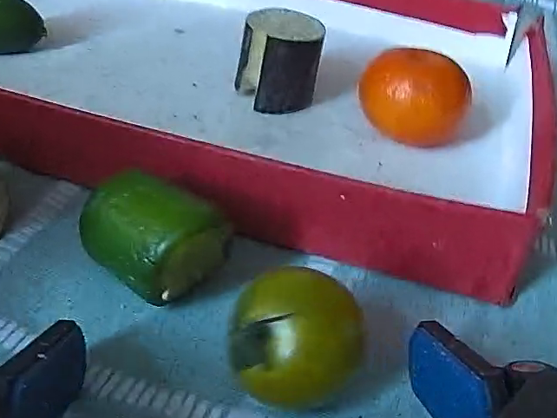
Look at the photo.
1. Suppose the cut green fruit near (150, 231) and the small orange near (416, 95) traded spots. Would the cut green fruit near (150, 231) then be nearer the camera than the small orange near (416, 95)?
No
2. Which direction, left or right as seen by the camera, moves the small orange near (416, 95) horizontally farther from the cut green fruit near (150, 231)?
Right
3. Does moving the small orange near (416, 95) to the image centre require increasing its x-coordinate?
No
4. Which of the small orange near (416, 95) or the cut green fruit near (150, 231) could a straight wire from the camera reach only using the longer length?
The small orange
